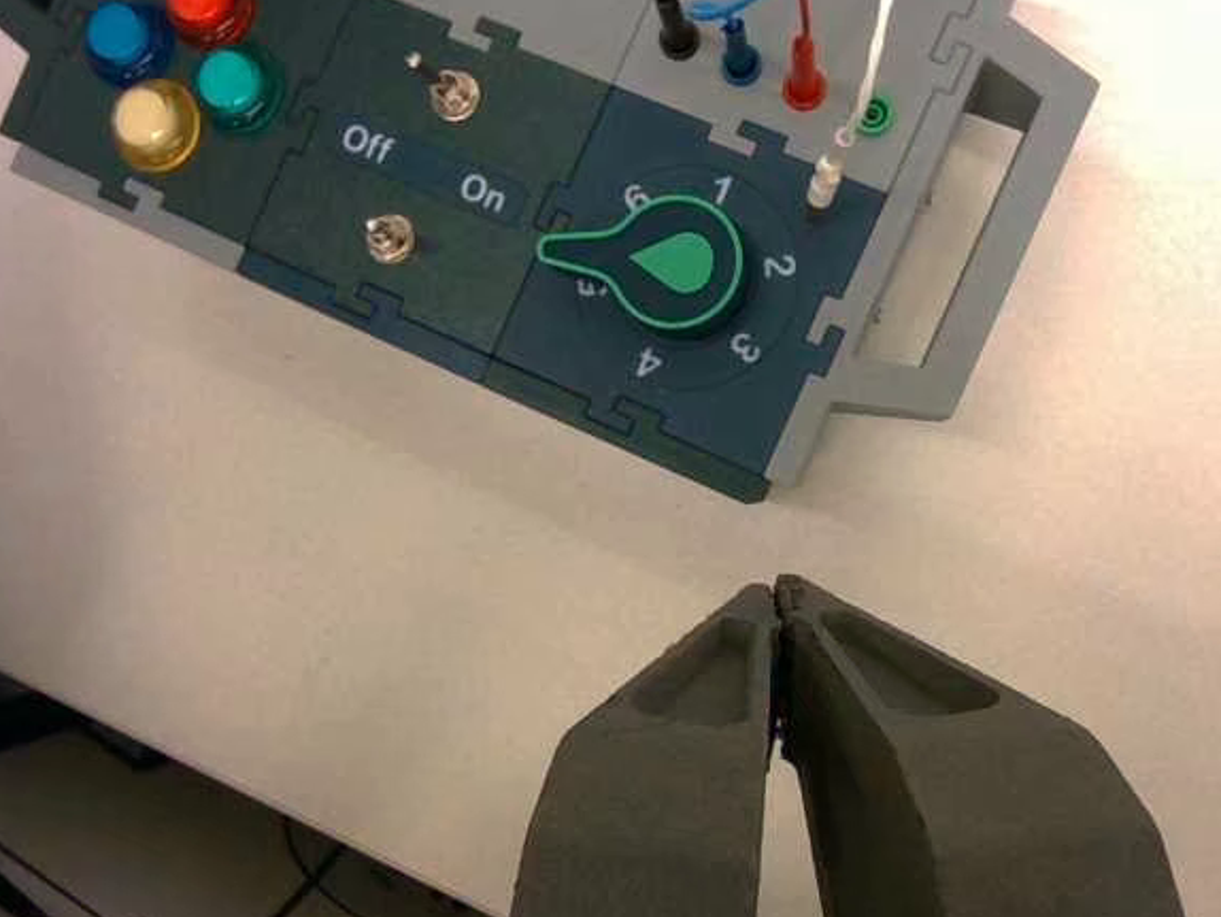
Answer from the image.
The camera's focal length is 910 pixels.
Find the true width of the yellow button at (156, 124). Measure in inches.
1
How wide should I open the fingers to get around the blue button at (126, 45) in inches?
1
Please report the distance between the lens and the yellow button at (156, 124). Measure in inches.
12
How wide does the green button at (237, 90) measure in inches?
1
